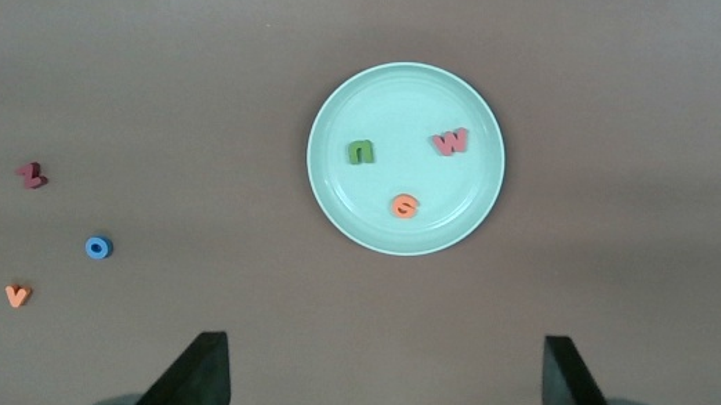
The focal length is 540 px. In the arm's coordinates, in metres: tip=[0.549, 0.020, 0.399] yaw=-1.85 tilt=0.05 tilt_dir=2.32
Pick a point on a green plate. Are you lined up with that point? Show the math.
Green plate: at (394, 104)
Spot straight below the gripper: (422, 148)
Gap right in the picture ≈ -0.028 m
Gap up in the picture ≈ 0.046 m
Picture right, in the arm's axes = (cos(yaw), sin(yaw)) = (cos(-1.85), sin(-1.85)) = (-0.276, -0.961)
Picture up, in the arm's axes = (-sin(yaw), cos(yaw)) = (0.961, -0.276)
Move = gap right · picture right + gap up · picture up = -0.028 · (-0.276, -0.961) + 0.046 · (0.961, -0.276) = (0.052, 0.014) m
New position = tip + move = (0.549, 0.020) + (0.052, 0.014) = (0.601, 0.034) m
Distance to move = √(0.052² + 0.014²) = 0.054 m
Lined up (within 0.02 m)? 0.054 ≥ 0.02, so no
